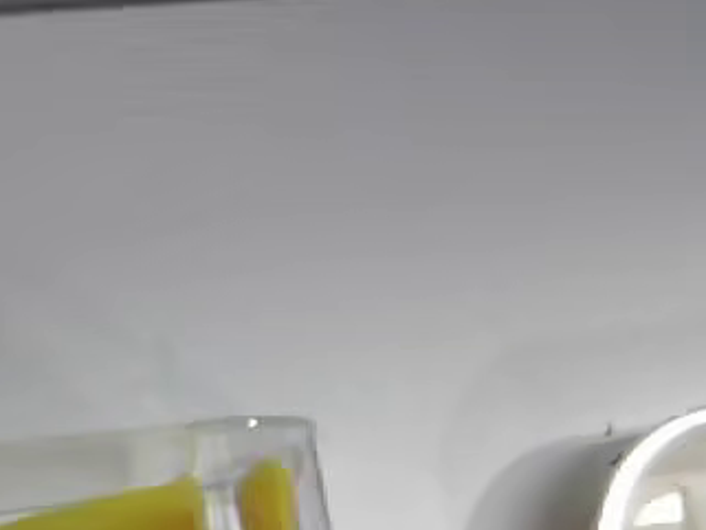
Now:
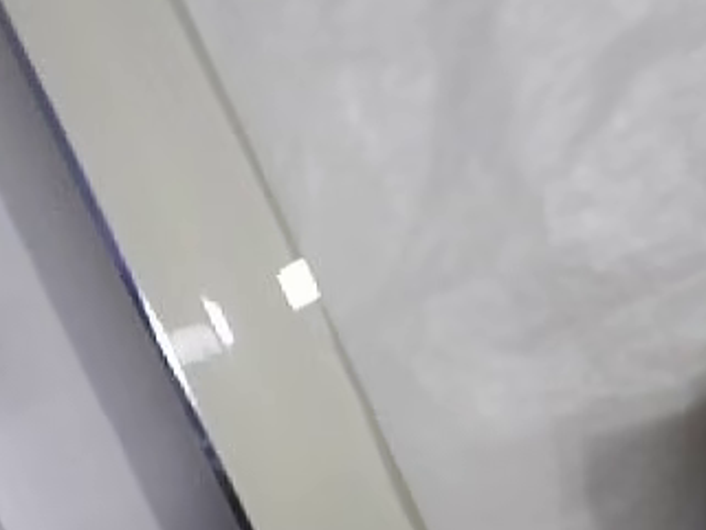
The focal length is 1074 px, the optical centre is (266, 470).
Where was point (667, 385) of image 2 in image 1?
out of view
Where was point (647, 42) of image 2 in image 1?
out of view
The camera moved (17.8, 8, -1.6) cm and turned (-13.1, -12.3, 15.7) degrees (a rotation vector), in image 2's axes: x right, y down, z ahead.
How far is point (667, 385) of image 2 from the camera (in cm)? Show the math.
Match in image 1: out of view, so can't triangulate
Depth by eye ≈ 22.3 cm
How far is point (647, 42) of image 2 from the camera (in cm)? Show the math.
Match in image 1: out of view, so can't triangulate
Depth by eye ≈ 21.8 cm
